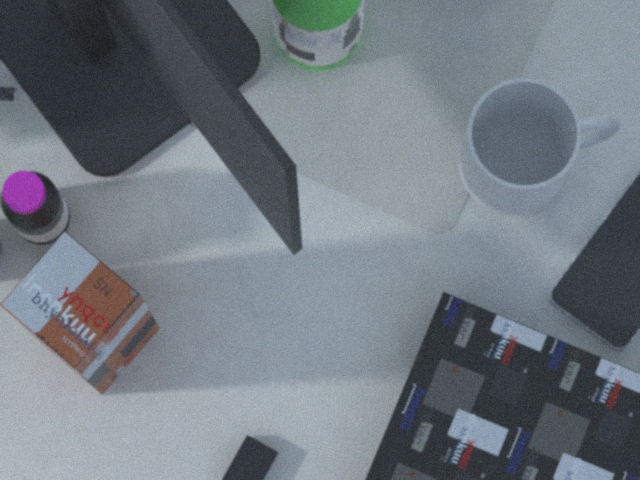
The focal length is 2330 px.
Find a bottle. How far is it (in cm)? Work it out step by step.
Location: (34, 207)
Opposite edges: (12, 224), (56, 188)
Apparent size = sqrt((56 - 12)**2 + (224 - 188)**2) = 57 px
Actual size ~ 4.2 cm
Distance from the camera = focal length * actual size / apparent size = 2330 * 4.2 / 57 = 171.7 cm
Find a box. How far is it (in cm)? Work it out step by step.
Location: (82, 312)
Opposite edges: (50, 350), (116, 274)
Apparent size = sqrt((116 - 50)**2 + (350 - 274)**2) = 101 px
Actual size ~ 6.9 cm
Distance from the camera = focal length * actual size / apparent size = 2330 * 6.9 / 101 = 159.2 cm
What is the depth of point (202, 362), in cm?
179.4
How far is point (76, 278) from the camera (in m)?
1.60
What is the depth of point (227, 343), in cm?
179.7
